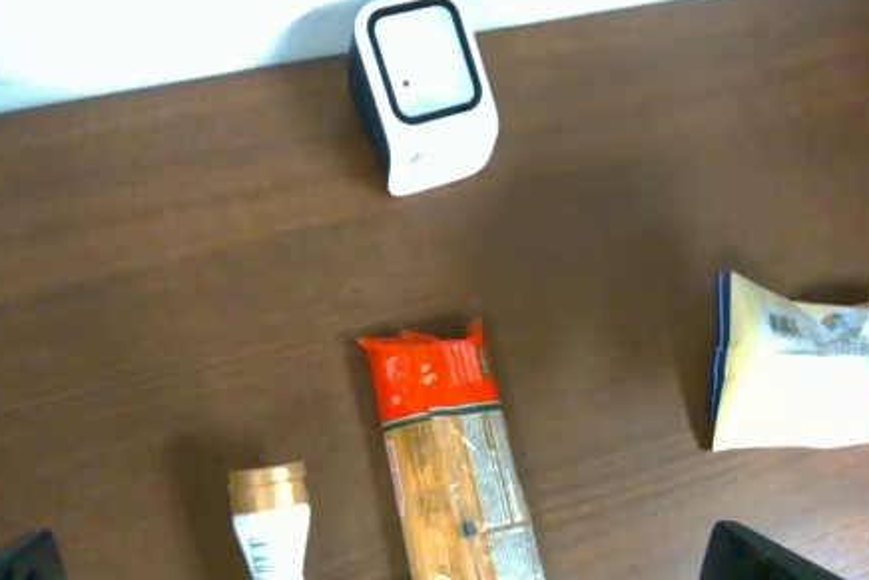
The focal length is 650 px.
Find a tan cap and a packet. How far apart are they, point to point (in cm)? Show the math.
Tan cap: pixel (264, 489), depth ≈ 38.7 cm
Packet: pixel (459, 495), depth ≈ 41.9 cm
Offset in the image plane ≈ 12.1 cm
Depth offset = 41.9 − 38.7 = 3.2 cm
Total distance = √(offset in the image plane² + depth offset²) = √(12.1² + 3.2²) = 12.5 cm
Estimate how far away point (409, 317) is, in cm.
49.2
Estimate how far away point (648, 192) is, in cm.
56.0
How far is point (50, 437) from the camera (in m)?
0.43
